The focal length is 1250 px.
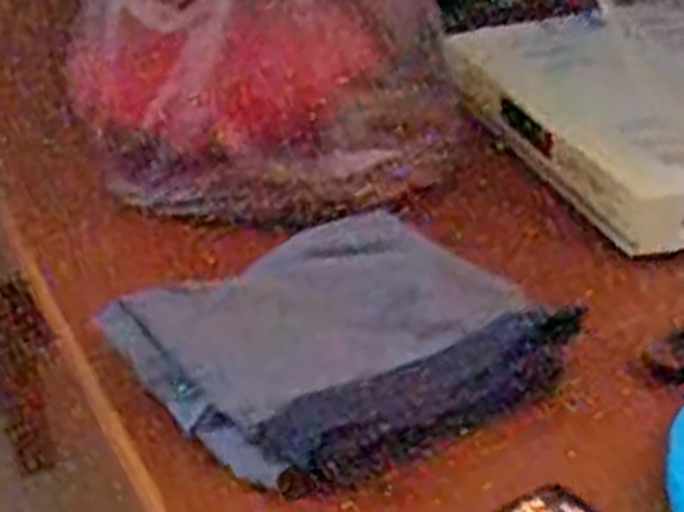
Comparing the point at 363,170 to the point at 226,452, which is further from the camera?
the point at 363,170

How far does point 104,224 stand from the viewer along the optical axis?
781mm

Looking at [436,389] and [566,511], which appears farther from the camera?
[436,389]

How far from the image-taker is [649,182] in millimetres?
748

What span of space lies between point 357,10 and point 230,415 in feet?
0.90

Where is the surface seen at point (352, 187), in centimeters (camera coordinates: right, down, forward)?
(0.7, -4.2, 78.3)

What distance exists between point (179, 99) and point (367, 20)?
0.12m

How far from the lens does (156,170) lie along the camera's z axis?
2.529 feet

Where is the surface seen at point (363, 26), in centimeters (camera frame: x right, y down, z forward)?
(1.3, -13.5, 74.8)

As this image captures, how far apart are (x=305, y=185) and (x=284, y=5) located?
0.11 metres

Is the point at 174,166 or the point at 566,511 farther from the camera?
the point at 174,166

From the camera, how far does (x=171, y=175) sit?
2.542 ft

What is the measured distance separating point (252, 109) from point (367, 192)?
0.286 feet

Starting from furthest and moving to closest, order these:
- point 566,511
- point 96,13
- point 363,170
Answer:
point 363,170 → point 96,13 → point 566,511

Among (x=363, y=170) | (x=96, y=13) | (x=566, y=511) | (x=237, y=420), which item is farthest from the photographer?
(x=363, y=170)

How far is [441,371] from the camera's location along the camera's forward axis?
0.61 m

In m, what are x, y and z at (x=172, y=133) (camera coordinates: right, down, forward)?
(-0.102, -0.073, 0.763)

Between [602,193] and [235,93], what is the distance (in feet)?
0.74

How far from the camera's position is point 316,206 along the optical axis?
2.581ft

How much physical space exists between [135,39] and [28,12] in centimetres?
6.2

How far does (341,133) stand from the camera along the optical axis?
773mm

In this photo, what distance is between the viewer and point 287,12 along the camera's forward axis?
2.416 ft

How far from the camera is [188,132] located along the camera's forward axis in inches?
30.09
